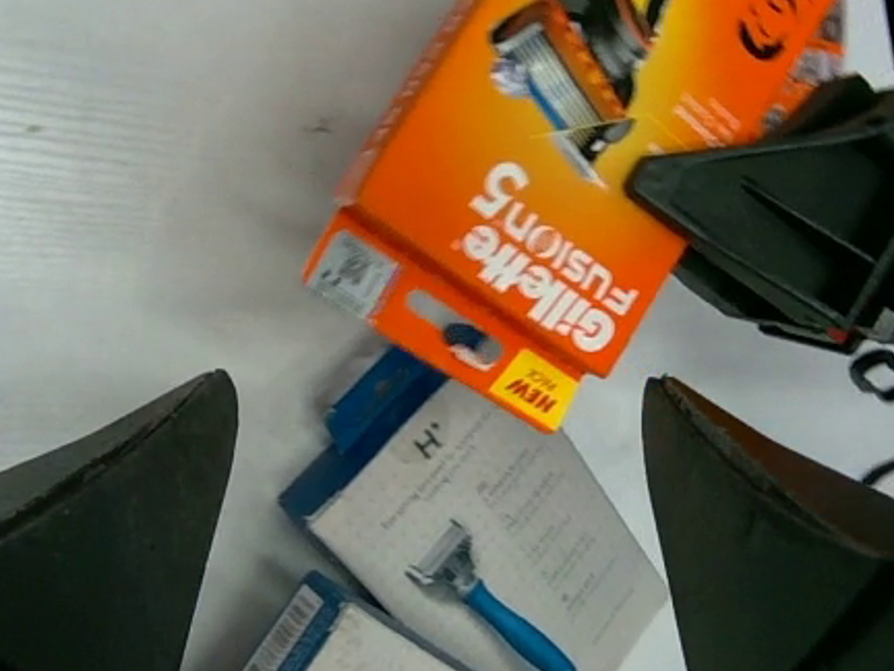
Suppose I mirror this picture across its vertical axis. Would the orange pack then appear on the left or right? Answer: Left
Which direction, left or right, in the camera's frame, would you tell someone to slide the gripper so it sits level with the orange pack side to side? Answer: Right
